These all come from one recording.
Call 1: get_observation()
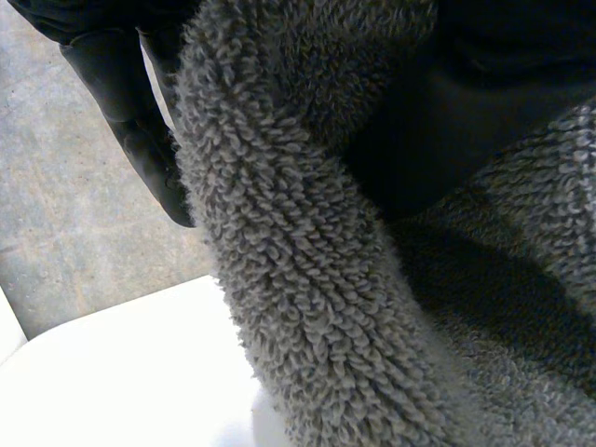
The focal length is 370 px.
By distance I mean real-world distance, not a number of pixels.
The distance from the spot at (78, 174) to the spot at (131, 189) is 78 millimeters.
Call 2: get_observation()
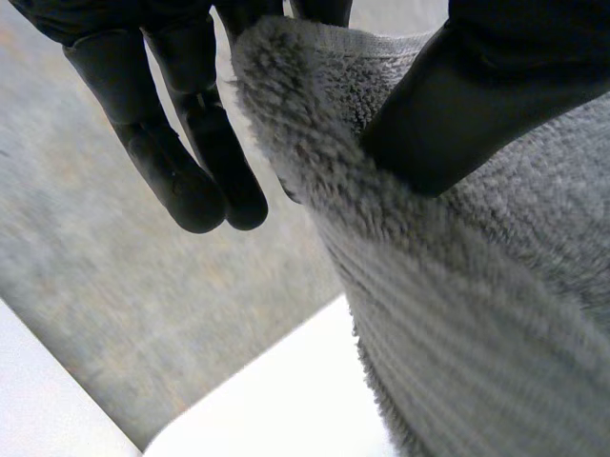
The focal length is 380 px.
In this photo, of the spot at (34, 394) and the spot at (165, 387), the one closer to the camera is the spot at (34, 394).
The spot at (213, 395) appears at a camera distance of 601 millimeters.
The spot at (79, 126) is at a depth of 533 millimeters.
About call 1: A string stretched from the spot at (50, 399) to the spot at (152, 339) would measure 105 millimeters.
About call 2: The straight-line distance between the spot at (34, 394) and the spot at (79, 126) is 364 millimeters.
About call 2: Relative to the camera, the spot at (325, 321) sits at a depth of 601 millimeters.
